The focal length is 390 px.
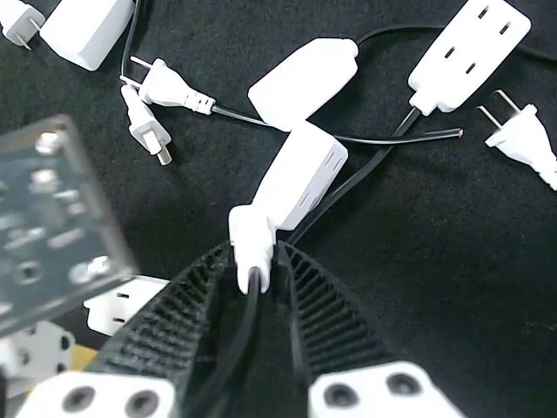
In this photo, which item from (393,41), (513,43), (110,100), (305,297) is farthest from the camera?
(110,100)

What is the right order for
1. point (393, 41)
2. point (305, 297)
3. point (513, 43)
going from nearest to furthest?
point (305, 297) < point (513, 43) < point (393, 41)

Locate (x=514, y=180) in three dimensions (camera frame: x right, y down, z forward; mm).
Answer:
(115, -11, 189)

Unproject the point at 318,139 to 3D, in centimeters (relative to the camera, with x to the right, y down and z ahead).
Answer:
(2.0, -2.8, 17.3)

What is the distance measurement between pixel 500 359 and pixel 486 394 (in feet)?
0.056

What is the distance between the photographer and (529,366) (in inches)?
7.00

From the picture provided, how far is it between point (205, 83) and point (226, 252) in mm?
127

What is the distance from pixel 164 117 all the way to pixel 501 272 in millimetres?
188

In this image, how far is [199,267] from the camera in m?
0.116

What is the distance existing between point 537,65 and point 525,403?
0.521ft

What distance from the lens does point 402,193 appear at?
0.643 feet

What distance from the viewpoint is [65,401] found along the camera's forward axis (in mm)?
71

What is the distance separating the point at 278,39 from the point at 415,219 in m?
0.120

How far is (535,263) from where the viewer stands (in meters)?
0.183

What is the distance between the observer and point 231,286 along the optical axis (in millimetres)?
121

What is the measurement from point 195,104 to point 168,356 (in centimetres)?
15.6

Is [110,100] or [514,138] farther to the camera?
[110,100]

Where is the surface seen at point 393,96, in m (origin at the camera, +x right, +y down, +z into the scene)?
(0.061, -0.055, 0.203)

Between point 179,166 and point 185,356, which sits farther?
point 179,166

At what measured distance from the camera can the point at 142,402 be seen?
73 millimetres

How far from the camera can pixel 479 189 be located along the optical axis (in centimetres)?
19.1

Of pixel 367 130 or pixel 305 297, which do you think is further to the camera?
pixel 367 130

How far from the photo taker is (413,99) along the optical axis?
19.4 centimetres
